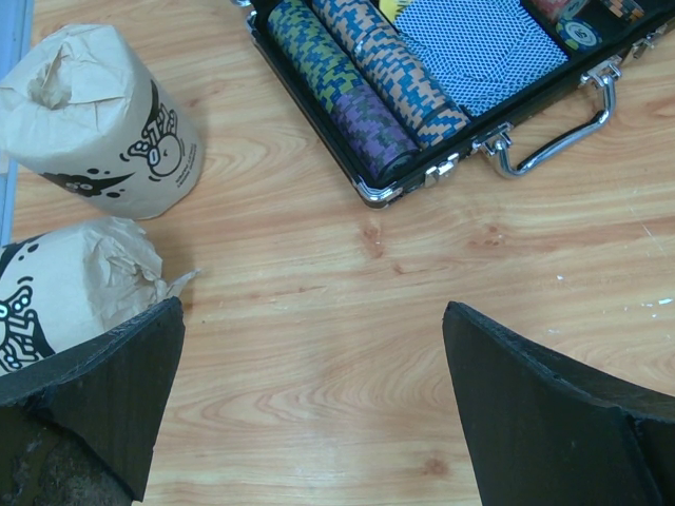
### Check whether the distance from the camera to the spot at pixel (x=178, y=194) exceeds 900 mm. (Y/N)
N

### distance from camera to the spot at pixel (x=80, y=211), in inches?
About 16 in

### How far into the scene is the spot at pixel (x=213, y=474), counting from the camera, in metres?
About 0.33 m

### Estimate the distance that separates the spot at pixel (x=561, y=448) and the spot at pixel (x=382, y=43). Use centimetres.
About 34 cm

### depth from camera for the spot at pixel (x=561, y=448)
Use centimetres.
About 8 cm

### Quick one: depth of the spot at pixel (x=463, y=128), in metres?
About 0.33 m

